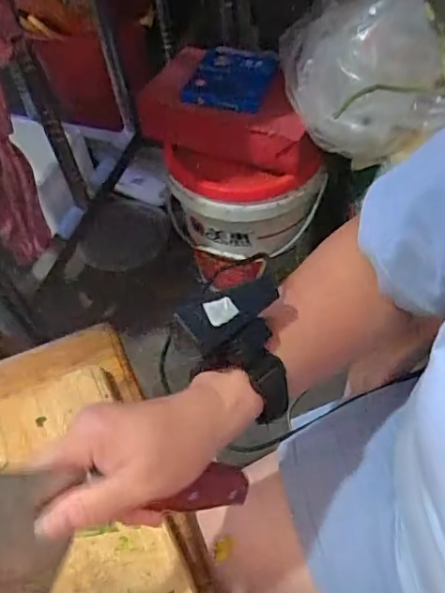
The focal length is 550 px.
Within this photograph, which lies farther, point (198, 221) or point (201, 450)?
point (198, 221)

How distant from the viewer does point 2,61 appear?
2.683 ft

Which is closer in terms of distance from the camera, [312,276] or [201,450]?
[201,450]

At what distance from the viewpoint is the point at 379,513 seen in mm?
440

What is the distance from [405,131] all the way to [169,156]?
0.40m

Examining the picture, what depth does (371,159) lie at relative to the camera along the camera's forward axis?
864 mm

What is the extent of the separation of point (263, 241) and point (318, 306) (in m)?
0.66

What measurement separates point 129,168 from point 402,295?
103.7cm

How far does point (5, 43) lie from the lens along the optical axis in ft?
2.60

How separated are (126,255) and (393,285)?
0.95 meters

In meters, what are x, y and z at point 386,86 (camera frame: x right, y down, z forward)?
(0.232, -0.294, 0.774)

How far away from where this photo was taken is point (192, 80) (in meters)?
0.90

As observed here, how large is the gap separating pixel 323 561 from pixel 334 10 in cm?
72.9

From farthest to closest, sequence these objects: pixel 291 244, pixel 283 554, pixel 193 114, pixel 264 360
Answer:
pixel 291 244 > pixel 193 114 > pixel 283 554 > pixel 264 360

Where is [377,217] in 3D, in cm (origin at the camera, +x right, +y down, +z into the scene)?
(10.6, -5.3, 36.9)

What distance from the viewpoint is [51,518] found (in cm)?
28.1

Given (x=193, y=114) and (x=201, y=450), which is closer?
(x=201, y=450)

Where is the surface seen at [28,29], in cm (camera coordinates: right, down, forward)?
(-44.0, -60.8, 130.9)

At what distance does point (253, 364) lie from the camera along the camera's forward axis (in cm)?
33.7

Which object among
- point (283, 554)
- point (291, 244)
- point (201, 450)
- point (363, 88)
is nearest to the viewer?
point (201, 450)

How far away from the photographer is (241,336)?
33.3cm

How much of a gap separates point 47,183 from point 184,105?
1.665 feet

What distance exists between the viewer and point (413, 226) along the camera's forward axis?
0.34m
